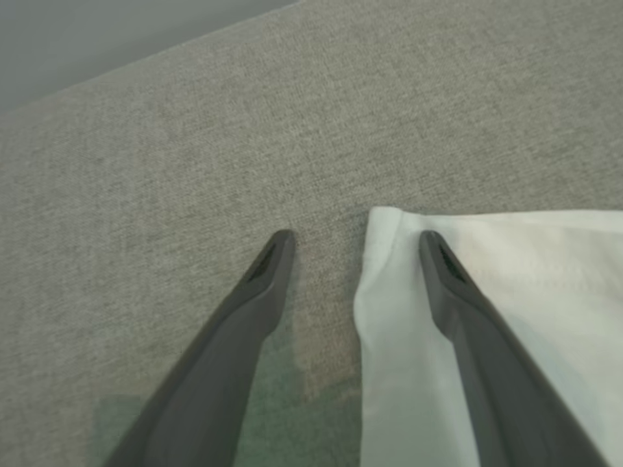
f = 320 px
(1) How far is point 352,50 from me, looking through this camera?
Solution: about 4.3 inches
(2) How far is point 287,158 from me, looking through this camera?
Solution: about 4.0 inches
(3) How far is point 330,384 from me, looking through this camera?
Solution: about 3.5 inches
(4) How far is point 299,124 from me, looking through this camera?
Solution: about 4.1 inches
